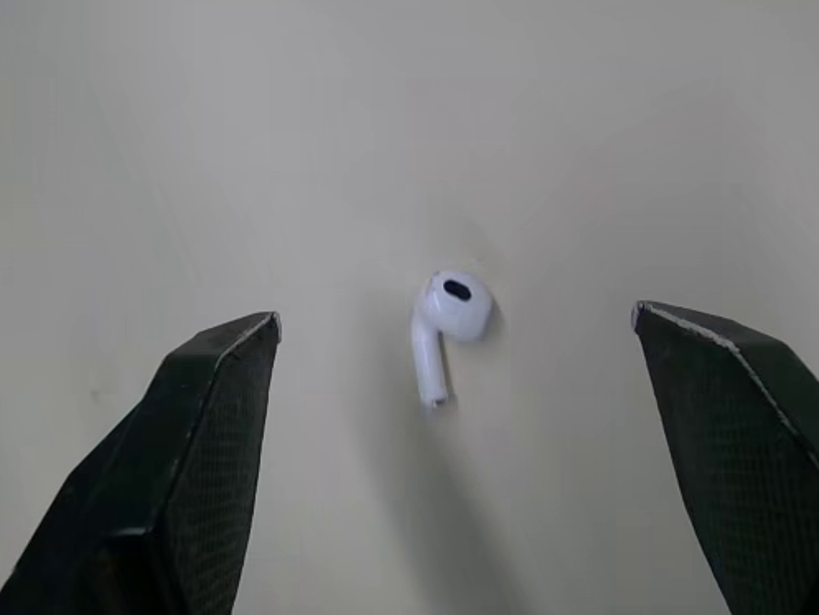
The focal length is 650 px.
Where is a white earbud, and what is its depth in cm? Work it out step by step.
Location: (455, 304)
Endpoints: (417, 375), (473, 275)
Span in pixels = sqrt((473 - 417)^2 + (375 - 275)^2) = 115 px
Physical span: about 2.5 cm
Distance = focal length * physical span / span in pixels = 650 * 2.5 / 115 = 14.1 cm
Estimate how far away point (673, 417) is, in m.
0.090
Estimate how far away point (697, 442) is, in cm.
8.2
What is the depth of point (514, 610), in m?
0.137
